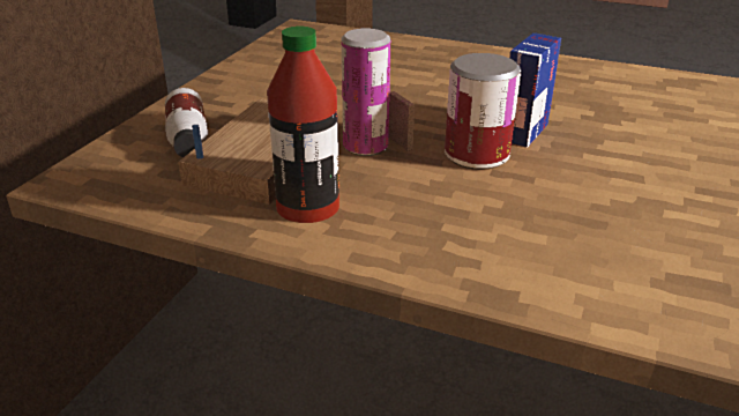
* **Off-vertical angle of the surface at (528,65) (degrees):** 0
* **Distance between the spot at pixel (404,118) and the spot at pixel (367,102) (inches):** 2.2
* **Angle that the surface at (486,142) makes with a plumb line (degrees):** 0
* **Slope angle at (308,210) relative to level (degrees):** 89
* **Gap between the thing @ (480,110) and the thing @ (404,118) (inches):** 1.4
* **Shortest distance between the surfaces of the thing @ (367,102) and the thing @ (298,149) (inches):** 3.2
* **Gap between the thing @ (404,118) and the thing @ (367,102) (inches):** 0.4
